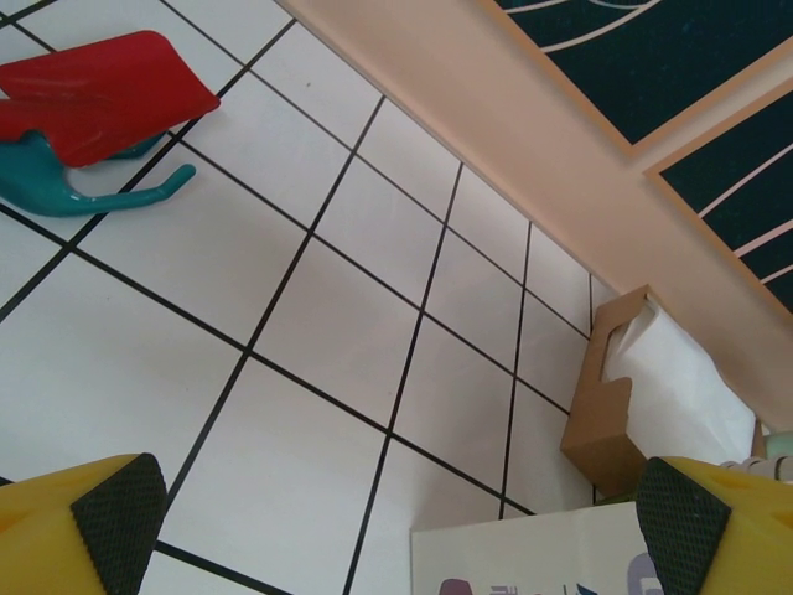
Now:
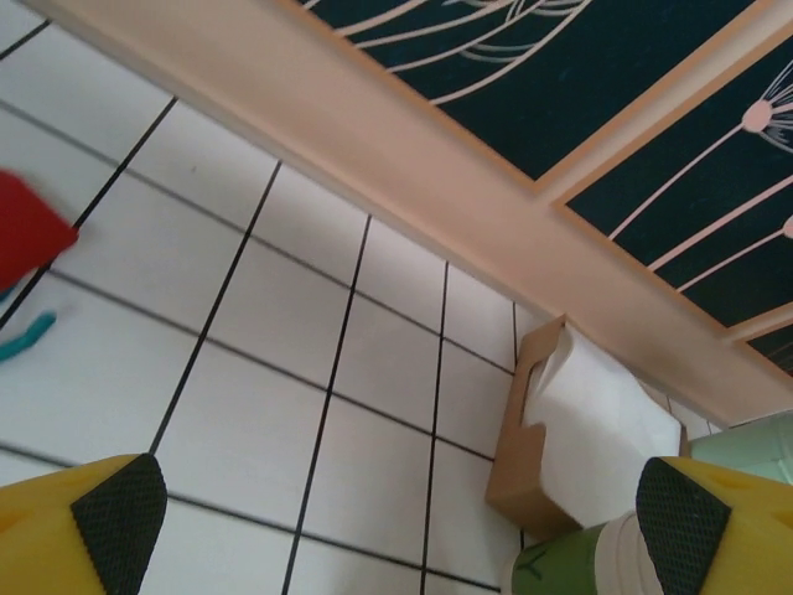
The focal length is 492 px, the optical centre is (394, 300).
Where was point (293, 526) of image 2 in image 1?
[384, 425]
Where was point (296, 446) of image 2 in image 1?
[391, 353]
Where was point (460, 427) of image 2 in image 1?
[539, 374]
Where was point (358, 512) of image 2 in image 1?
[445, 428]
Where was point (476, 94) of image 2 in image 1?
[590, 44]
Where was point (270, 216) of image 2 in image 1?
[374, 141]
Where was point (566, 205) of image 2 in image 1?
[660, 174]
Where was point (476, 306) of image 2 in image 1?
[555, 268]
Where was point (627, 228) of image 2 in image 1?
[719, 206]
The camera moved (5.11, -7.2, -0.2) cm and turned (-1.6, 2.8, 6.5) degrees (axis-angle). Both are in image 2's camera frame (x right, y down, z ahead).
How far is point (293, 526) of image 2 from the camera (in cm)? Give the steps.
Match in image 1: (384, 425)
Lens distortion: small
Corrected for the turn = (384, 425) rotated by (1.6, -2.8, -6.5) degrees = (373, 412)
Parallax in y = 412 - 526 = -114 px
Pixels from centre = 412 - 300 = 112 px
Depth = (focal length * move down - pixels from centre * move ahead) / parallax = (492 * (-7.2) - 112 * (-0.2)) / (-114) = (-3542.4 - (-22.4)) / (-114) = -3520 / (-114) = 30.9 cm
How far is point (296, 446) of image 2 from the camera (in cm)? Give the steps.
Match in image 1: (391, 353)
Lens distortion: small
Corrected for the turn = (391, 353) rotated by (1.6, -2.8, -6.5) degrees = (372, 341)
Parallax in y = 341 - 446 = -105 px
Pixels from centre = 341 - 300 = 41 px
Depth = (focal length * move down - pixels from centre * move ahead) / parallax = (492 * (-7.2) - 41 * (-0.2)) / (-105) = (-3542.4 - (-8.2)) / (-105) = -3534.2 / (-105) = 33.7 cm
